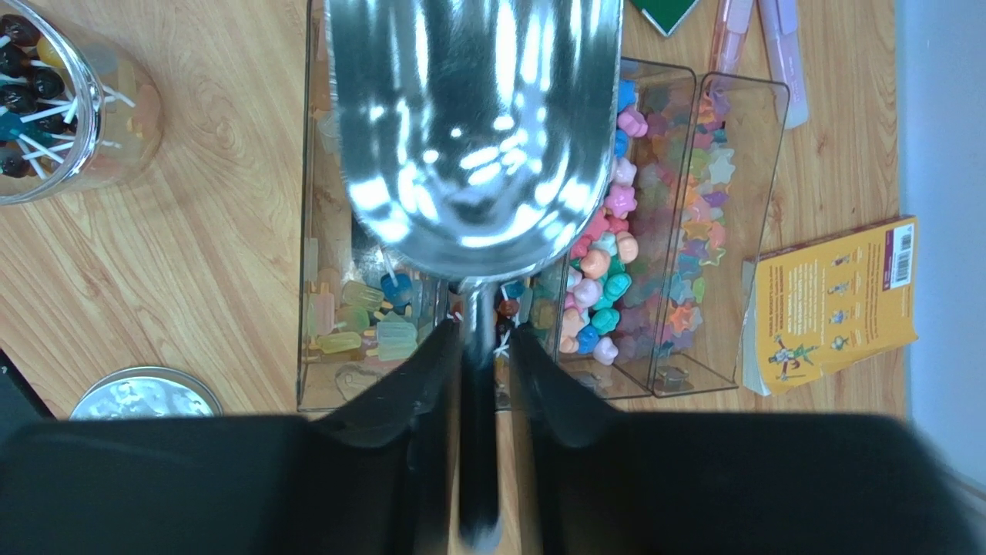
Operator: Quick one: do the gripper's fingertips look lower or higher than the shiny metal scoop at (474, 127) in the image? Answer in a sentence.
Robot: The gripper's fingertips are lower in the image.
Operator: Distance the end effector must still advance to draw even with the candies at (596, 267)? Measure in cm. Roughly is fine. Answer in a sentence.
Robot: The forward distance from the fingertips along the gripper's axis to the candies at (596, 267) is 15 cm.
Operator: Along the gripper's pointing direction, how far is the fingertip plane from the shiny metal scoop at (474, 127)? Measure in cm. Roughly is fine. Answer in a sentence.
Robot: The fingertips would draw even with the shiny metal scoop at (474, 127) after a forward move of 2 cm.
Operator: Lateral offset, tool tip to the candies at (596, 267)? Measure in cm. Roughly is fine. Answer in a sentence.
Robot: To be in line with the candies at (596, 267), the fingertips should slide 8 cm to the right.
